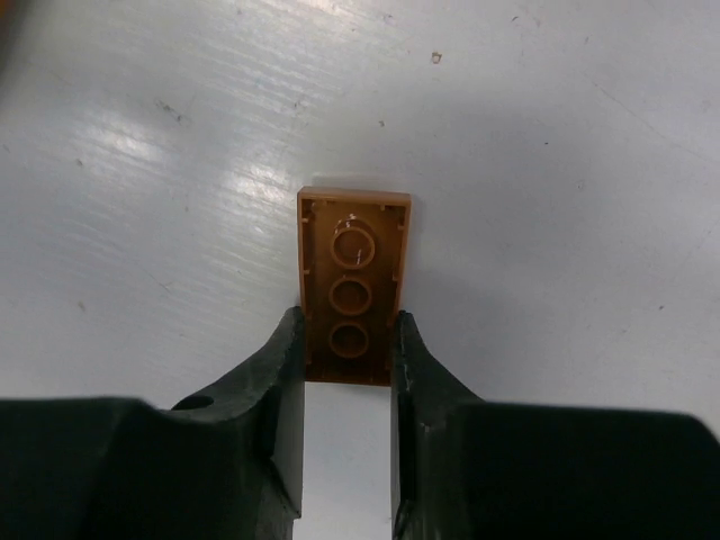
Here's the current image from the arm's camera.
what is distance of point (x=281, y=24) to the camera
It's roughly 114mm from the lens.
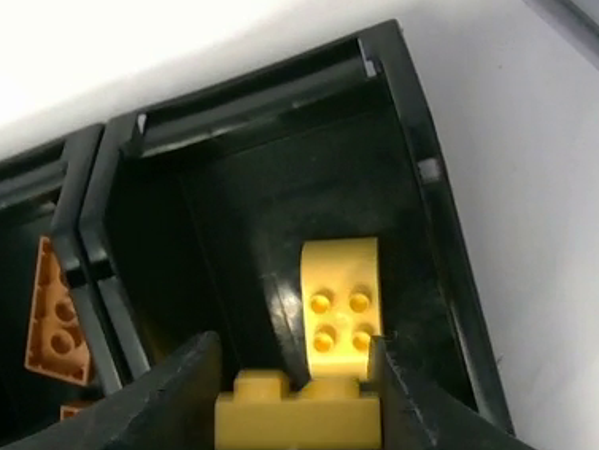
what is distance of point (x=215, y=31) to the camera
It's roughly 272mm from the lens.
